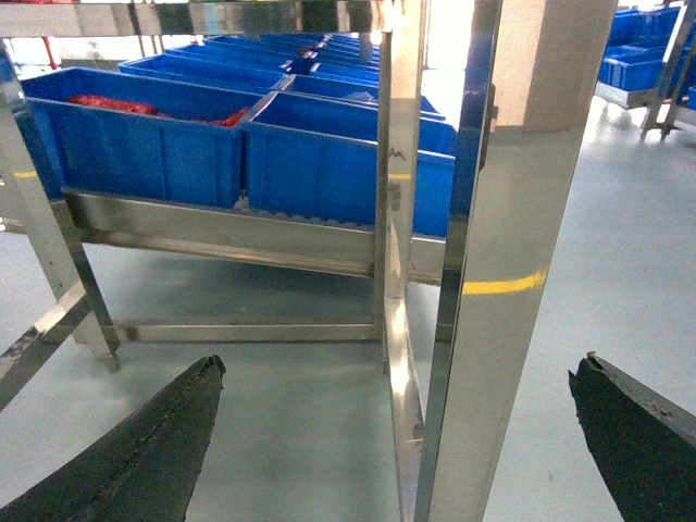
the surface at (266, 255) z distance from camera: 35 in
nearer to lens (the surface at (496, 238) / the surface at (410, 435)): the surface at (496, 238)
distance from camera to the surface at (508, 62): 6 in
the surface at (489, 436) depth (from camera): 10 in
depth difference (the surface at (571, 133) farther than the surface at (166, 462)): 3 in
